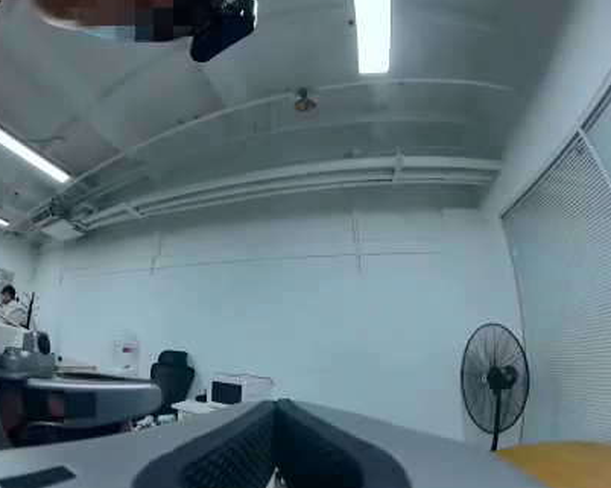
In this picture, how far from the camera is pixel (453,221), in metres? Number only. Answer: 2.361
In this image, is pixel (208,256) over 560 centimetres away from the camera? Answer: no
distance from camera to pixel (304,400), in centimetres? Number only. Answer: 179.9
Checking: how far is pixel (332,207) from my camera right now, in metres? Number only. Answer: 2.648
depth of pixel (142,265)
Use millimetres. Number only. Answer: 2765
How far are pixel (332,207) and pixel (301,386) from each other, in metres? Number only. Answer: 1.907
